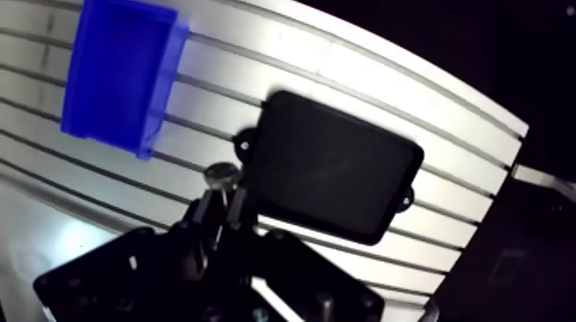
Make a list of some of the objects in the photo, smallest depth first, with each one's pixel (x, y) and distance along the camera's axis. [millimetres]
- blue plastic bin: [126, 55]; 334 mm
- black plastic tray: [313, 164]; 396 mm

